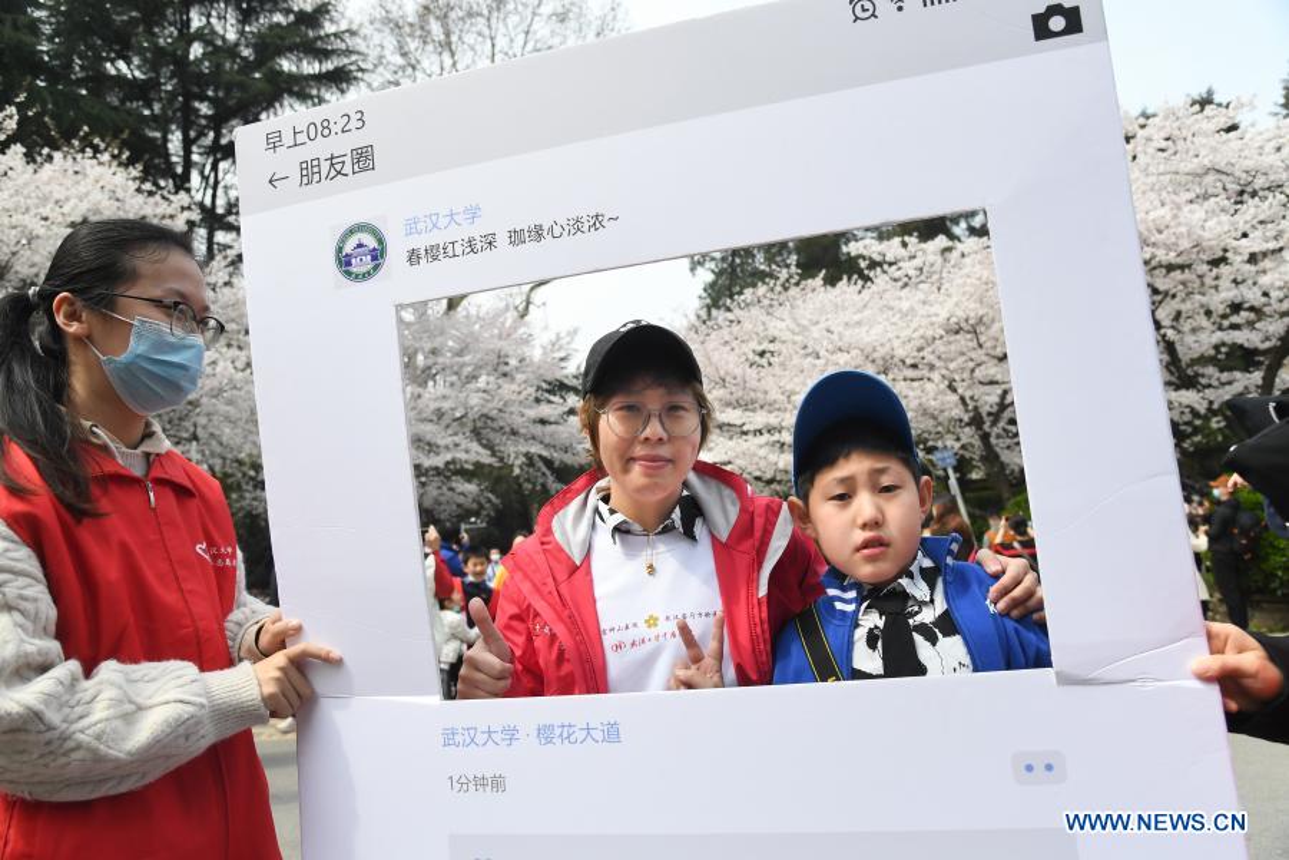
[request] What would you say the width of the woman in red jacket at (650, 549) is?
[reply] ~47 centimeters
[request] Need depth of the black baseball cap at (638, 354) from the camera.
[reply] ~160 centimeters
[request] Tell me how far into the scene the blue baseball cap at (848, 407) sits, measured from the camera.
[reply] ~157 centimeters
